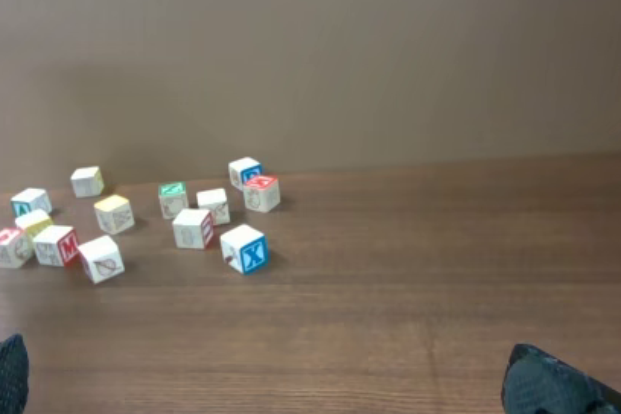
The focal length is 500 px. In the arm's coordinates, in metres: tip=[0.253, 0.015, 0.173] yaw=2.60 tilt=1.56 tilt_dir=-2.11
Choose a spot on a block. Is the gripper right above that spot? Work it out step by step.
Block: at (242, 241)
Going straight down, the gripper lands: below the image
Error right in the image ≈ -0.042 m
Error up in the image ≈ 0.312 m
Image right, in the arm's axes = (cos(yaw), sin(yaw)) = (cos(2.60), sin(2.60)) = (-0.857, 0.516)
Image up, in the arm's axes = (-sin(yaw), cos(yaw)) = (-0.516, -0.857)
Move = error right × image right + error up × image up = -0.042 × (-0.857, 0.516) + 0.312 × (-0.516, -0.857) = (-0.125, -0.289) m
Goal = tip + move = (0.253, 0.015) + (-0.125, -0.289) = (0.128, -0.274) m
Length of the move = √((-0.125)² + (-0.289)²) = 0.315 m
Lined up (within 0.02 m)? 0.315 ≥ 0.02, so no
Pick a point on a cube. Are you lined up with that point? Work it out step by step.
Cube: at (195, 219)
Going straight down, the gripper lands: below the image
Error right in the image ≈ -0.093 m
Error up in the image ≈ 0.363 m
Image right, in the arm's axes = (cos(yaw), sin(yaw)) = (cos(2.60), sin(2.60)) = (-0.857, 0.516)
Image up, in the arm's axes = (-sin(yaw), cos(yaw)) = (-0.516, -0.857)
Move = error right × image right + error up × image up = -0.093 × (-0.857, 0.516) + 0.363 × (-0.516, -0.857) = (-0.108, -0.359) m
Goal = tip + move = (0.253, 0.015) + (-0.108, -0.359) = (0.145, -0.344) m
Length of the move = √((-0.108)² + (-0.359)²) = 0.375 m
Lined up (within 0.02 m)? 0.375 ≥ 0.02, so no
